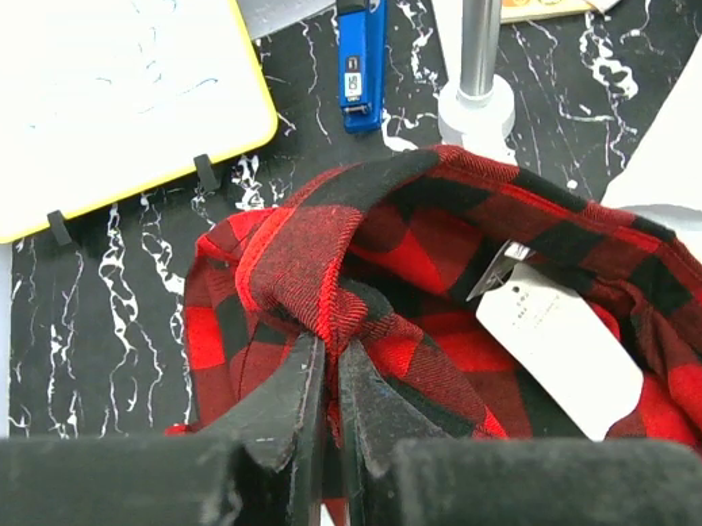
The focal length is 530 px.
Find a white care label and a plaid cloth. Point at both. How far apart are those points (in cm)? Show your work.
White care label: pixel (545, 325), depth: about 24.9 cm
Plaid cloth: pixel (373, 254), depth: about 20.5 cm
Difference in the image plane: about 9.0 cm
Depth difference = 24.9 - 20.5 = 4.4 cm
Straight-line distance = sqrt(difference in the image plane^2 + depth difference^2) = sqrt(9.0^2 + 4.4^2) = 10.0 cm
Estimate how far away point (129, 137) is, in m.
0.454
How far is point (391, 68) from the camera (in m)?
0.464
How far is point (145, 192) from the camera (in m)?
0.496
